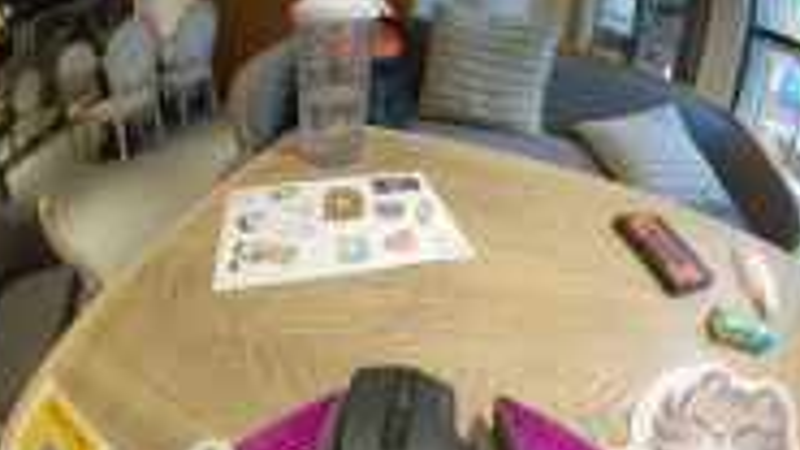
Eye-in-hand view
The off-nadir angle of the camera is 55 deg.
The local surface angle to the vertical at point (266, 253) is 87 deg.
